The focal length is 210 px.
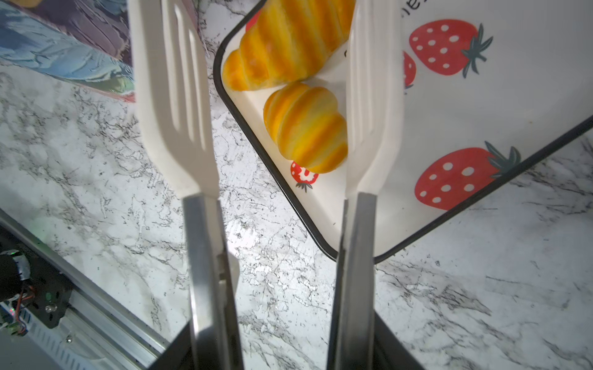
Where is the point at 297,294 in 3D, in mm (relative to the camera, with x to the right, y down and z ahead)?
(11, 119, 224)

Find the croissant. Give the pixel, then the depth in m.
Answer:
[307, 128], 0.170 m

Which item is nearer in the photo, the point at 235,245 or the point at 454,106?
the point at 454,106

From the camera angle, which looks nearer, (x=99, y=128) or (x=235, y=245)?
(x=235, y=245)

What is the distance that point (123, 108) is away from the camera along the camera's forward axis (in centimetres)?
28.2

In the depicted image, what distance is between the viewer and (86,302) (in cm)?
29.6

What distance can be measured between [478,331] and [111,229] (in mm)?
430

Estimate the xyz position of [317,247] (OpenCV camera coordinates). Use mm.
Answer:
(31, 69, 219)

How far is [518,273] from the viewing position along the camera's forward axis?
0.178m

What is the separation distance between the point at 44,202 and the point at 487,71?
0.580m

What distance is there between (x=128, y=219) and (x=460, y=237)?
383 millimetres

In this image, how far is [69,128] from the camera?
0.306 meters

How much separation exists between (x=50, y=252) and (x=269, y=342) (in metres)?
0.356

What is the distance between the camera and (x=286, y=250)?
0.227 meters

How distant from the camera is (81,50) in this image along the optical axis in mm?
148

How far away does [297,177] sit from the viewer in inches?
8.60

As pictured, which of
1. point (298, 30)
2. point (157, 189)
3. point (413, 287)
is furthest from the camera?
point (157, 189)

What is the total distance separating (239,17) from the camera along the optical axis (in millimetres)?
241
